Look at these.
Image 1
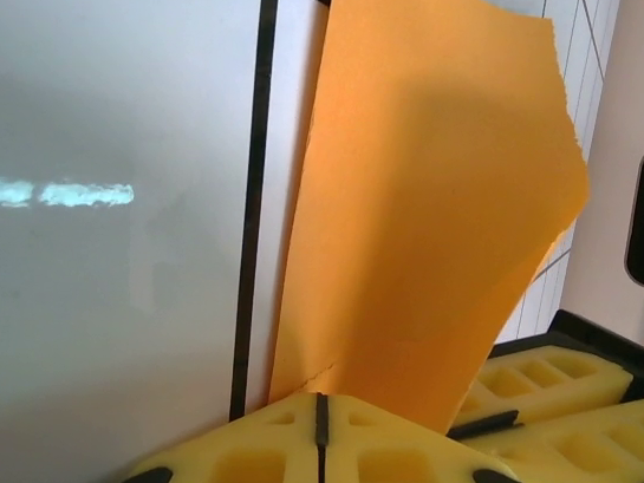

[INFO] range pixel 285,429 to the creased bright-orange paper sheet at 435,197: 6.0 cm
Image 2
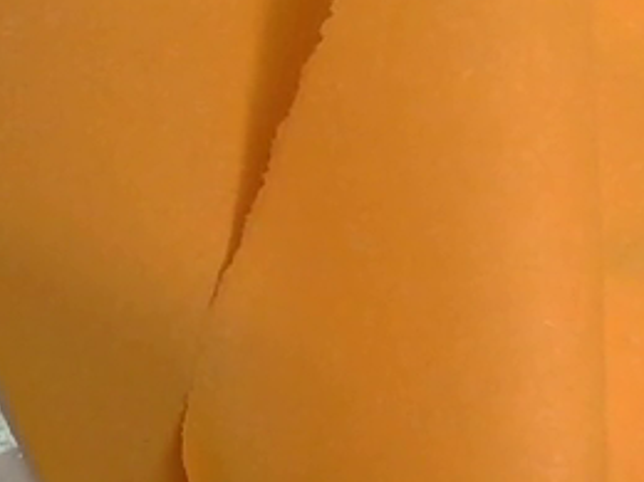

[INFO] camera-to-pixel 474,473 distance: 9.5 cm
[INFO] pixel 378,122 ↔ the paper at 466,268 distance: 1.7 cm
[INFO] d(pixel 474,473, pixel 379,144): 3.3 cm
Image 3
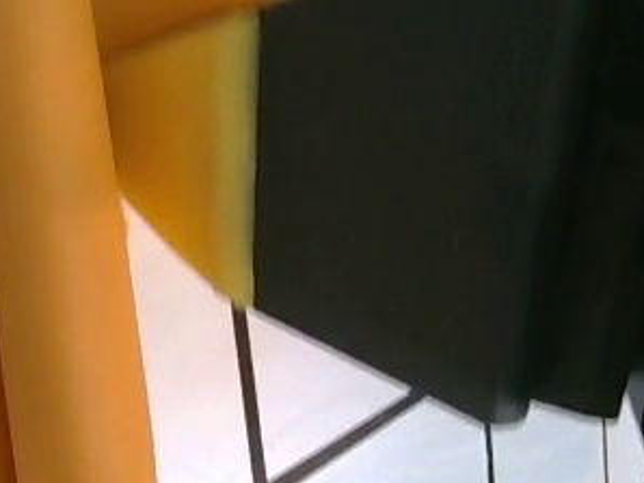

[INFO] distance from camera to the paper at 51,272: 10.0 cm
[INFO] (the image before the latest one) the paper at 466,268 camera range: 9.6 cm
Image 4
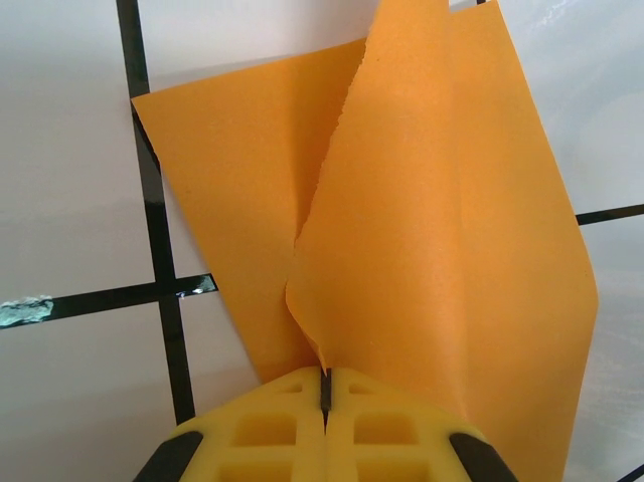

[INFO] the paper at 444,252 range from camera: 8.7 cm
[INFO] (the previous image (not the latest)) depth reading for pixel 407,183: 9.6 cm
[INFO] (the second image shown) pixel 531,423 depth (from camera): 9.6 cm
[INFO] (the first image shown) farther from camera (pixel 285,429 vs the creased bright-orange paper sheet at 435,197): the creased bright-orange paper sheet at 435,197
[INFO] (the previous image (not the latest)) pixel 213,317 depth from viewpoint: 14.8 cm
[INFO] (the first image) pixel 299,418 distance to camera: 7.9 cm
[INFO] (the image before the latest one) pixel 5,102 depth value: 9.7 cm
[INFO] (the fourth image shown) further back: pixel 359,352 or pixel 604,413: pixel 604,413
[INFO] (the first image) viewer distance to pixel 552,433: 9.7 cm
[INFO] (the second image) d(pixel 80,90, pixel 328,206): 2.6 cm
